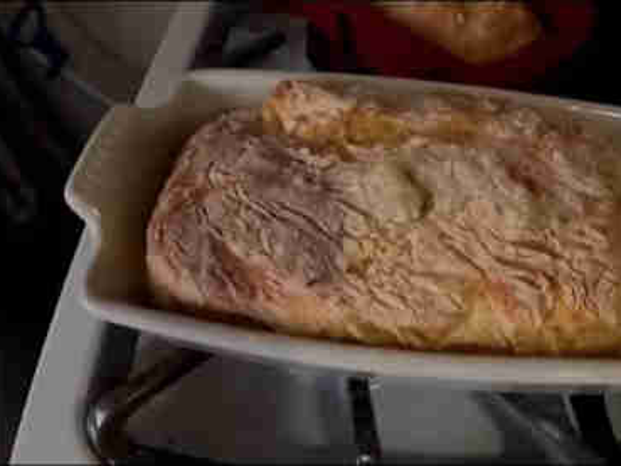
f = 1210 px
how far the baking dish handle located at (122, 165) from the golden brown crust located at (411, 227)
I need it in cm. Digits only.
14.9
What is the depth value of the baking dish handle located at (122, 165) (cm)? Digits only.
59.9
